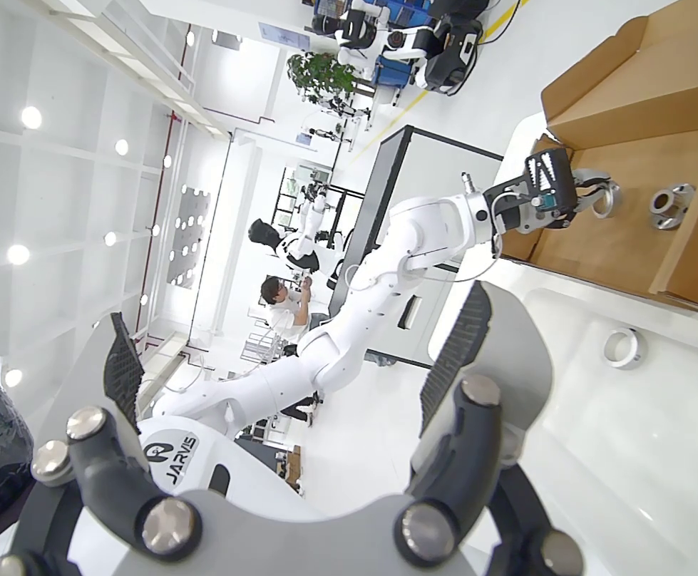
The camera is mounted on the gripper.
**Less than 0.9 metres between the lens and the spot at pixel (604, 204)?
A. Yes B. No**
A.

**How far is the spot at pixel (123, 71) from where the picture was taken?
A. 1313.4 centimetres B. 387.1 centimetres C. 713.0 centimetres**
B.

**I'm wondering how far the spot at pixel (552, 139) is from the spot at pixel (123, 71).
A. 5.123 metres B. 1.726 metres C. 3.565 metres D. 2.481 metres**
A.

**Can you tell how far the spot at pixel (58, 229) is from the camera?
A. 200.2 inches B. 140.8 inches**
B.

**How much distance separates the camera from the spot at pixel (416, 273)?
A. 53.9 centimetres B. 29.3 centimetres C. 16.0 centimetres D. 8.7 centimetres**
A.

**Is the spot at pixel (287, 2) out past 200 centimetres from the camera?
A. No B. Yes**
B.

